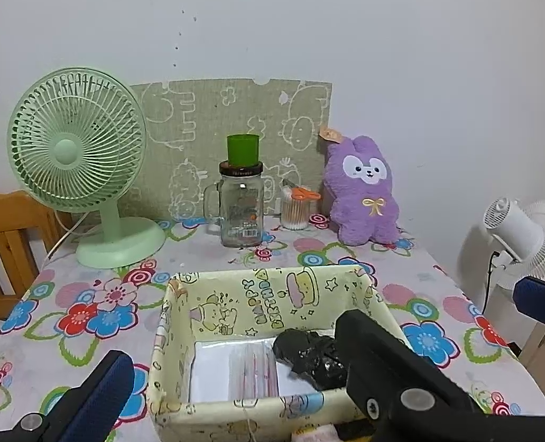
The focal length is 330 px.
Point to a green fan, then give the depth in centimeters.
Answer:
(77, 153), 36.8 centimeters

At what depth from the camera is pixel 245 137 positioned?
512mm

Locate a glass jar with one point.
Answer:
[240,211]

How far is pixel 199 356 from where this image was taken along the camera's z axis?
317 millimetres

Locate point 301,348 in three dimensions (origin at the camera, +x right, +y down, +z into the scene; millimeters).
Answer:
(28, 120, 291)

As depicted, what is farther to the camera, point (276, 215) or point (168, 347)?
point (276, 215)

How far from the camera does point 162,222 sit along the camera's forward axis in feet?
2.132

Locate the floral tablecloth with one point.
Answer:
(63, 345)

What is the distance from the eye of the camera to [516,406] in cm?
24.4

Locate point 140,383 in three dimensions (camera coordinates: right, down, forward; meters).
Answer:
(-0.139, 0.166, 0.288)

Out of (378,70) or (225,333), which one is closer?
(225,333)

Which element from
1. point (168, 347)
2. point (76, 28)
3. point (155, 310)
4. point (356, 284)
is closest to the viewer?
point (168, 347)

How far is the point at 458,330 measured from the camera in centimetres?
36.9

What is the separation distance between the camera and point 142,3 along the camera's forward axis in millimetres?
483

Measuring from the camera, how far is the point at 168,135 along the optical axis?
604 mm

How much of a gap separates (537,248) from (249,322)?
2.362 feet

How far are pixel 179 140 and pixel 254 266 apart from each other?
297mm

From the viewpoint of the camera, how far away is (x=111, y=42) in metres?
0.503

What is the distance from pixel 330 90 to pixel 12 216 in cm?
73.5

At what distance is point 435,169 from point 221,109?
50.7 cm
